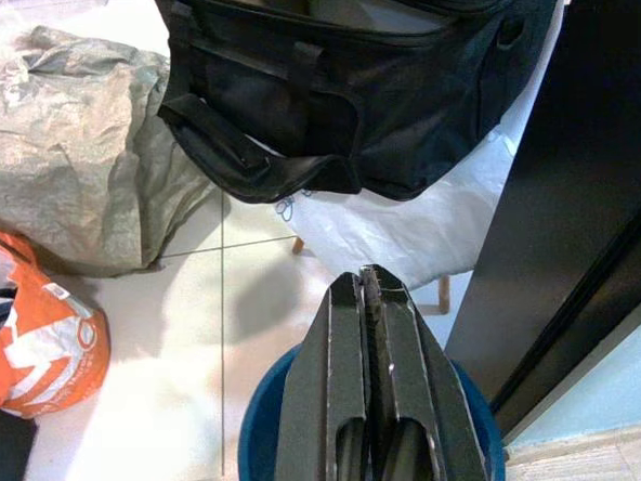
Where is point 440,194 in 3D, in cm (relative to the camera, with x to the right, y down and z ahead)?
(16.4, -6.3, 60.1)

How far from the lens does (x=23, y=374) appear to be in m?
0.702

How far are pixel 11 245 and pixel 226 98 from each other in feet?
1.540

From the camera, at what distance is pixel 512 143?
600mm

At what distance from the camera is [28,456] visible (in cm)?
81.0

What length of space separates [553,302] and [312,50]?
1.148 ft

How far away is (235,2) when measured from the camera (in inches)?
19.35

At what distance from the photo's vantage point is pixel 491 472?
0.478 m

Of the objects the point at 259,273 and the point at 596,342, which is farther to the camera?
the point at 259,273

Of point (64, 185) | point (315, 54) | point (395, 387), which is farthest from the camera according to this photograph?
point (64, 185)

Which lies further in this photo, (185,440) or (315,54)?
(185,440)

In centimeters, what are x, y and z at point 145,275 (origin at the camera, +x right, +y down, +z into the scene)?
(-41.0, 8.3, 104.1)

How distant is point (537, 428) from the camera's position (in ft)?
2.006

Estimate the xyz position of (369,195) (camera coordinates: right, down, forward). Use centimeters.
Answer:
(7.2, -6.5, 64.0)

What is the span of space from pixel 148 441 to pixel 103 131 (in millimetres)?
579

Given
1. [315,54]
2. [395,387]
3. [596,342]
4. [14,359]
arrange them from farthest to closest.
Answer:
1. [14,359]
2. [315,54]
3. [596,342]
4. [395,387]

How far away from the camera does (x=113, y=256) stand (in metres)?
0.819

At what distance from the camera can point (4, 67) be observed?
1005 millimetres

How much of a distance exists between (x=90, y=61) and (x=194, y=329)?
0.658 metres

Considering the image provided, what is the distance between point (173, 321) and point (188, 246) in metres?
0.203

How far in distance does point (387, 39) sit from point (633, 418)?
2.266ft

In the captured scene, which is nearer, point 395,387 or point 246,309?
point 395,387

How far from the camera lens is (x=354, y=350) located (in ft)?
0.245
